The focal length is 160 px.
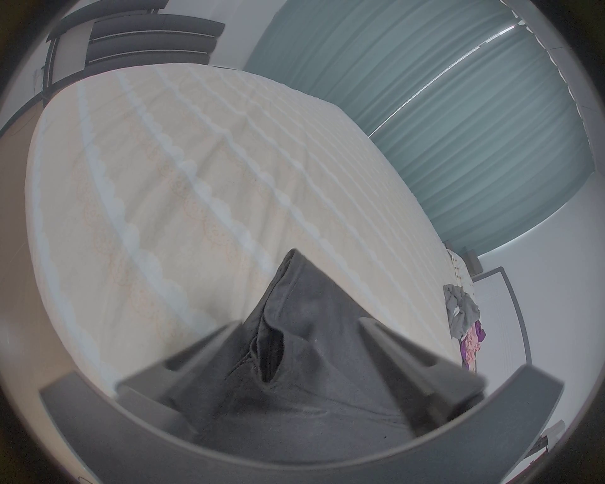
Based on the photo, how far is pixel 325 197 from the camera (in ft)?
0.852

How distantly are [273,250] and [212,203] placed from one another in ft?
0.241

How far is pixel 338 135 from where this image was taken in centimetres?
50.8

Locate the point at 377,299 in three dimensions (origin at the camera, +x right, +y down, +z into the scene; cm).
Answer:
(11.5, 8.8, 22.7)

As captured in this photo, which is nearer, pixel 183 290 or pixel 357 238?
pixel 183 290

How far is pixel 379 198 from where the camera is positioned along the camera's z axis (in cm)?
43.4

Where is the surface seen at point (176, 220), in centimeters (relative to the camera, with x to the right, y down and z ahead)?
(-10.3, -1.7, 11.4)

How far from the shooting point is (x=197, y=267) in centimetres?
11.1

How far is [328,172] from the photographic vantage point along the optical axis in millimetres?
310

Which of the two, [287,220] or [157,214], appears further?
[287,220]

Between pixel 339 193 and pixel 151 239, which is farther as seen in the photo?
pixel 339 193

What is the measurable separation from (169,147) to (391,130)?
165.3cm

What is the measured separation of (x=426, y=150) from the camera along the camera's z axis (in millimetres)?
1101

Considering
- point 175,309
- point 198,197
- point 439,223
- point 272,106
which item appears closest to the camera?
point 175,309

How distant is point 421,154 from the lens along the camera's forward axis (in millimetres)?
1140

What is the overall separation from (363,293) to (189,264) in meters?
0.210

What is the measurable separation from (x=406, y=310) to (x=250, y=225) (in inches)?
12.36

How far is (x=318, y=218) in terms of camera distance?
22.3 cm

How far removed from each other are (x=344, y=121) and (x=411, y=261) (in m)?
0.821

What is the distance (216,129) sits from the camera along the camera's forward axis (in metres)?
0.181

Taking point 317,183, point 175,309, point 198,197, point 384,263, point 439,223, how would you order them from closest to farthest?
point 175,309 < point 198,197 < point 317,183 < point 384,263 < point 439,223

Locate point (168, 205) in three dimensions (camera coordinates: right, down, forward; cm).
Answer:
(-11.3, -3.1, 11.3)

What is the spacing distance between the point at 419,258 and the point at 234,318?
55.0cm
